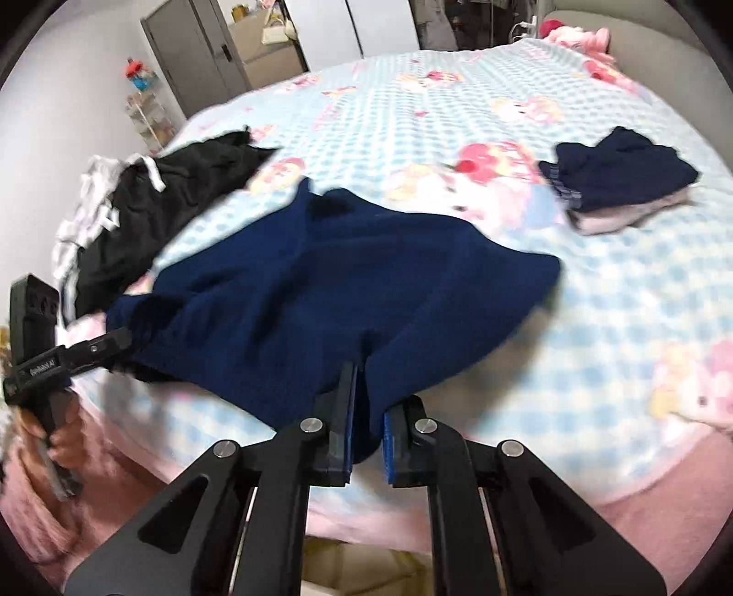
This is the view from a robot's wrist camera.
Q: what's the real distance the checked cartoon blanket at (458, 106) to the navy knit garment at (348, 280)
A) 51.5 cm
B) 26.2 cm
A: A)
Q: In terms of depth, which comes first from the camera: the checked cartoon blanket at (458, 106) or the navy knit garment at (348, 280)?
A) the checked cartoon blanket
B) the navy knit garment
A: B)
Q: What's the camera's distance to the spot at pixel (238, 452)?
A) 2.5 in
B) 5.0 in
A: A)
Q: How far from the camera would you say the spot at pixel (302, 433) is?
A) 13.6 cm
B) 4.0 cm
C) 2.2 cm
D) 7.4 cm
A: D)
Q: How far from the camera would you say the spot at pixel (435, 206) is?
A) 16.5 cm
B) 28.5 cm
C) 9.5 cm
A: B)
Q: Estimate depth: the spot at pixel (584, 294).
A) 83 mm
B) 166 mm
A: B)
